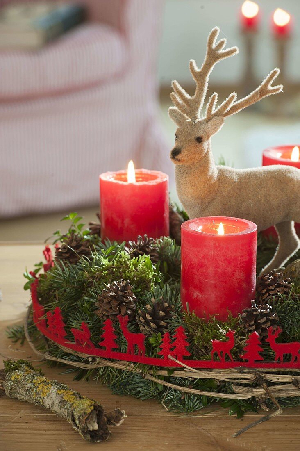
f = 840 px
Question: what depth is the pine cone seen at (116,301) at
In cm, please.
Answer: ~77.8 centimetres

Question: what depth is the reindeer cutout on ribbon seen at (132,337) at
In cm, please.
Answer: ~75.7 centimetres

Question: what depth is the red pillar candle seen at (218,265) at
In cm, please.
Answer: ~77.1 centimetres

Question: what depth is the deer antler seen at (201,77) at
In cm, please.
Answer: ~84.3 centimetres

Question: what depth is the point at (131,354) at
In cm, please.
Answer: ~76.3 centimetres

Question: what depth is the point at (272,175) at
In cm, please.
Answer: ~86.2 centimetres

Question: What's the camera depth reading for the point at (248,296)? In cm, please.
Answer: ~78.6 centimetres

